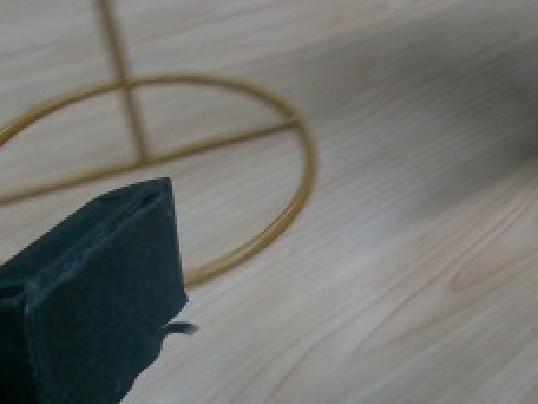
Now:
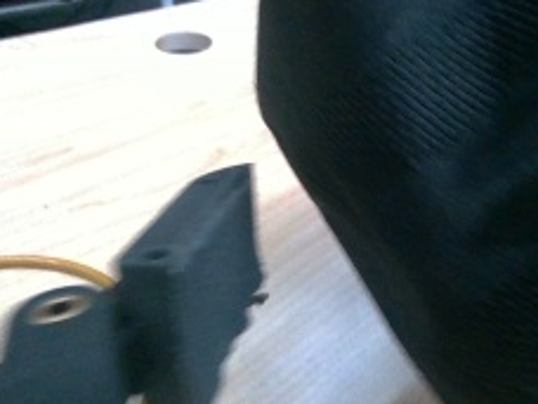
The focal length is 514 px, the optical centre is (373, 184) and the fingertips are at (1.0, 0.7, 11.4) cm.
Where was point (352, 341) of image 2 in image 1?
[477, 142]
